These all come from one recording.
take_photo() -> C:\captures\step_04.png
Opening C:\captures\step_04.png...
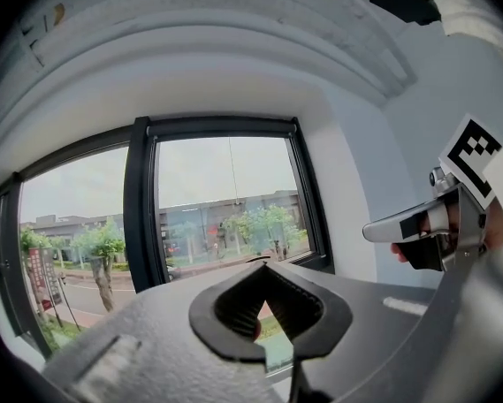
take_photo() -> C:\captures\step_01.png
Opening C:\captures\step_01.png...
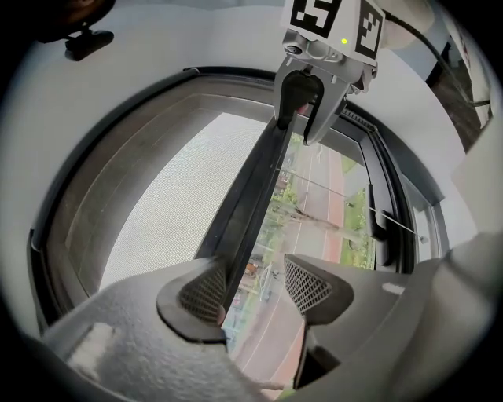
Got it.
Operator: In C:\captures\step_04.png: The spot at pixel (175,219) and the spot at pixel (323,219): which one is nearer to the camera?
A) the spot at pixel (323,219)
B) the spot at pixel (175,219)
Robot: B
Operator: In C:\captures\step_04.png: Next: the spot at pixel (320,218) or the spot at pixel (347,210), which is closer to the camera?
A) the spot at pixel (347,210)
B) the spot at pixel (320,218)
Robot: A
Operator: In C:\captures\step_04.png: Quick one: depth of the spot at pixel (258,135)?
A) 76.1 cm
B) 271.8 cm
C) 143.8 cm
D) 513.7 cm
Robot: A
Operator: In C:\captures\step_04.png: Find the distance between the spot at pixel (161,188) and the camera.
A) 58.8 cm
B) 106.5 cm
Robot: A
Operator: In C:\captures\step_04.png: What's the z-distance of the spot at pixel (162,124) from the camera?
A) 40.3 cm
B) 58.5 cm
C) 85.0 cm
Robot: B
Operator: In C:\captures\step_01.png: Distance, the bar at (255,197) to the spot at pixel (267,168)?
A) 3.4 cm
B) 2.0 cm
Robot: A
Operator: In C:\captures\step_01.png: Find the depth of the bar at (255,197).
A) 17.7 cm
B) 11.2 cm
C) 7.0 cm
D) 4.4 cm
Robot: B
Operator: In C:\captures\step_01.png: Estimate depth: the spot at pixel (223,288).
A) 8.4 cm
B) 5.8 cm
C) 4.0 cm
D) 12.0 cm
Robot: A
